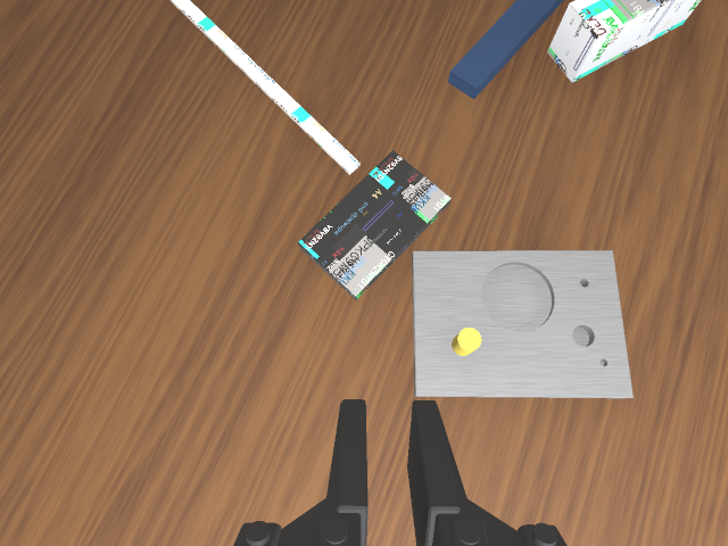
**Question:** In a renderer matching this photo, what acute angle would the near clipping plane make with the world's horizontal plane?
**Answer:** 16°

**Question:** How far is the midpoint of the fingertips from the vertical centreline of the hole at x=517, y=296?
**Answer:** 4.2 inches

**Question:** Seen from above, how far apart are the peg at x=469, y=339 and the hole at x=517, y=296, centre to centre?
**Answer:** 1.7 inches

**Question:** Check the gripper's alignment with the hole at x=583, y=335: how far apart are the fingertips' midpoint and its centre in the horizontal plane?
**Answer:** 4.8 inches

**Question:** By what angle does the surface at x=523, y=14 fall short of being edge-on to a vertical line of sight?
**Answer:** 90°

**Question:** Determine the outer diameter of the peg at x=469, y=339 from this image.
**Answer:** 0.5 inches

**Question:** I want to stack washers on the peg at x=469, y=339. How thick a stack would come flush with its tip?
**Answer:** 0.9 inches

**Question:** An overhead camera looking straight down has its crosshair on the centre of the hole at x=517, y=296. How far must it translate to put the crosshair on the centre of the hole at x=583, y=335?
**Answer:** 1.6 inches

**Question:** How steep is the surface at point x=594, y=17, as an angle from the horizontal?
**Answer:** 1°

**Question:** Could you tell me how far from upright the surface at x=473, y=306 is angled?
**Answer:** 90°

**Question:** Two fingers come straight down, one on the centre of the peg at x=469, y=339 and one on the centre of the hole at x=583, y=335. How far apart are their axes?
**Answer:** 2.7 inches

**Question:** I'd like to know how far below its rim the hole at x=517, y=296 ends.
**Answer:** 0.2 inches

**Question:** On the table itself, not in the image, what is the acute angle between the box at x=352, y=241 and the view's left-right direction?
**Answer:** 46°

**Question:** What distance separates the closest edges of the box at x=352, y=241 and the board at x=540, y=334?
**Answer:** 0.2 inches

